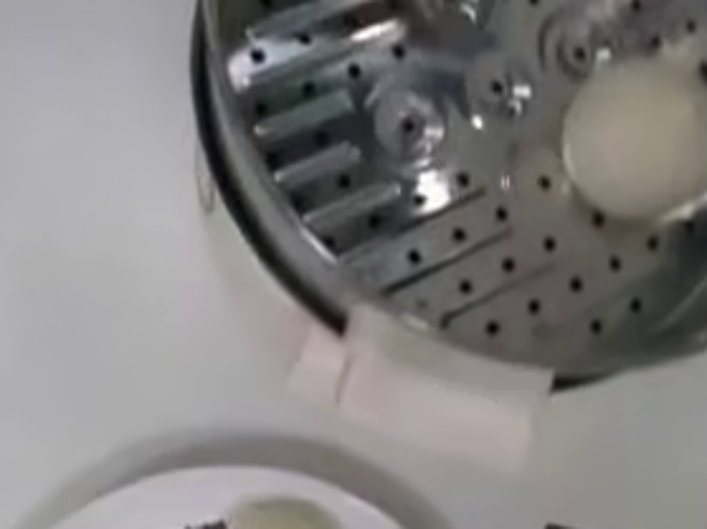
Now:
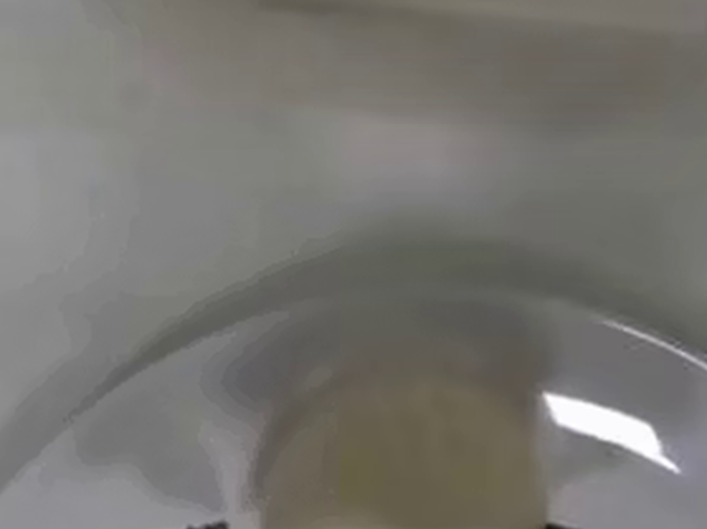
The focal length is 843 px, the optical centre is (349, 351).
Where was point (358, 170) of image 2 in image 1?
[309, 401]
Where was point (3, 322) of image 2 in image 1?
[103, 413]
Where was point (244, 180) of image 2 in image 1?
[250, 384]
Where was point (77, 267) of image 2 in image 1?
[150, 398]
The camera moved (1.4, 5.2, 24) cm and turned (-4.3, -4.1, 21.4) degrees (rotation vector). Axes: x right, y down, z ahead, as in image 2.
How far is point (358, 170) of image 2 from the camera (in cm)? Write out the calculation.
Match in image 1: (309, 401)
Lens distortion: small
Corrected for the turn = (309, 401) rotated by (4.3, 4.1, -21.4) degrees = (377, 339)
Shift in y = 339 - 170 = 169 px
Pixels from centre = 339 - 351 = -12 px
Depth = (focal length * move down - pixels from centre * move ahead) / shift = (843 * 5.2 - (-12) * 24) / 169 = (4383.6 - (-288)) / 169 = 4671.6 / 169 = 27.6 cm
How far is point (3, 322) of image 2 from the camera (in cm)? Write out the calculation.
Match in image 1: (103, 413)
Lens distortion: small
Corrected for the turn = (103, 413) rotated by (4.3, 4.1, -21.4) degrees = (194, 423)
Shift in x = 194 - 3 = 191 px
Pixels from centre = 194 - 349 = -155 px
Depth = (focal length * move right - pixels from centre * move ahead) / shift = (843 * 1.4 - (-155) * 24) / 191 = (1180.2 - (-3720)) / 191 = 4900.2 / 191 = 25.7 cm
